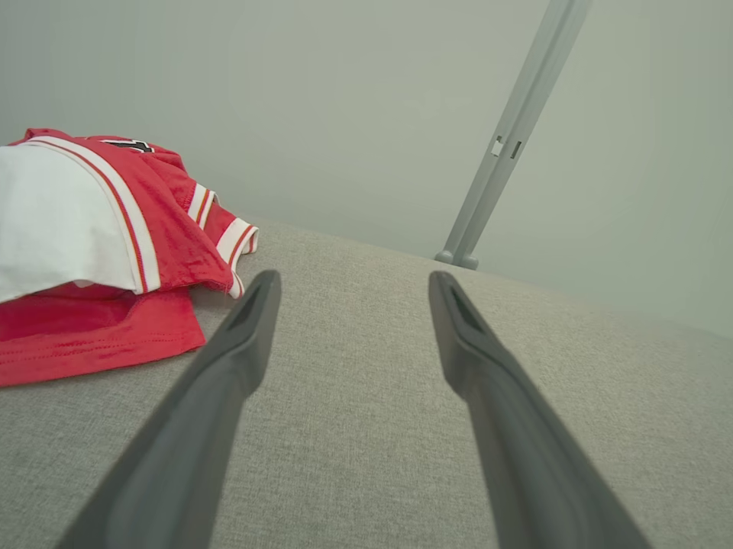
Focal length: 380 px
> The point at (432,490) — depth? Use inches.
Roughly 8.7 inches.
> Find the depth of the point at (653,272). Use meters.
Roughly 0.824 meters.
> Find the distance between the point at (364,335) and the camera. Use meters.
Roughly 0.309 meters.
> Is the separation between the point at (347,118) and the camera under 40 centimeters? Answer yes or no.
No.
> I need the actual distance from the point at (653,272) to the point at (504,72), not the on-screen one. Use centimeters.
Roughly 54.7 centimeters.
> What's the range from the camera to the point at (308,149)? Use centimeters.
Roughly 66.8 centimeters.
